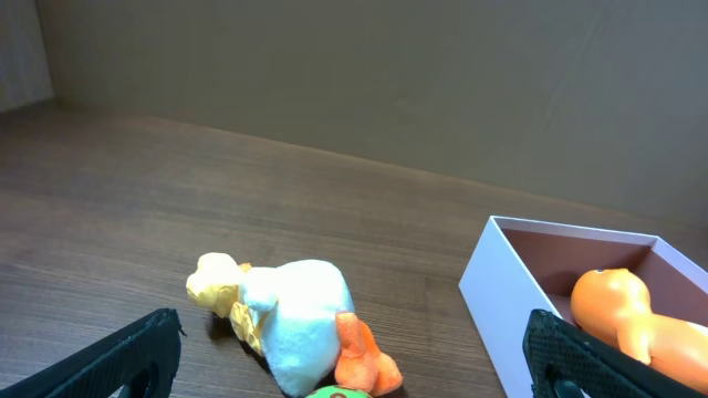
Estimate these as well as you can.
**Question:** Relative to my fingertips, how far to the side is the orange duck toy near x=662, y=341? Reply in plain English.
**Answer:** About 9.7 in right, I think.

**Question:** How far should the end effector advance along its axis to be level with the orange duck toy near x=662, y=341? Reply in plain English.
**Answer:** Approximately 5.3 in.

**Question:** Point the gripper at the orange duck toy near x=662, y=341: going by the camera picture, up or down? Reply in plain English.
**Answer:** I'd say down.

